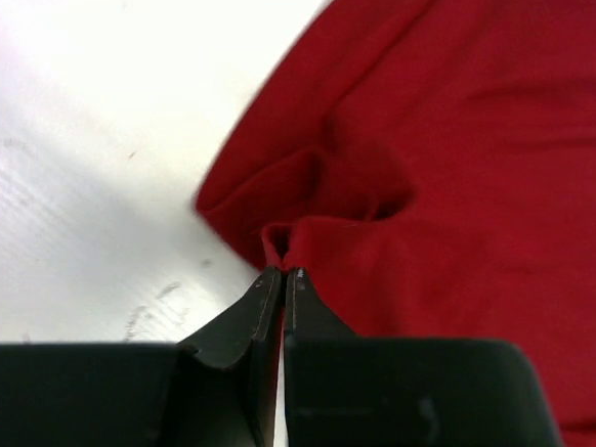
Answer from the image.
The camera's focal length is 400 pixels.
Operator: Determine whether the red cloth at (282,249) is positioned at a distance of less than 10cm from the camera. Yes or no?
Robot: No.
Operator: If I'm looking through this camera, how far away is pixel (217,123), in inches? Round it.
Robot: It's roughly 7in from the lens.
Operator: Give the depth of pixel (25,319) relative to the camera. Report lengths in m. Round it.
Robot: 0.17m or so.
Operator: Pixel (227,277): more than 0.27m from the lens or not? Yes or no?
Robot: No.
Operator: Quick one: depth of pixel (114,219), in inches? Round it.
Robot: That's 7in.
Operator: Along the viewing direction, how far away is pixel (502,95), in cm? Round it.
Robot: It's about 24cm away.
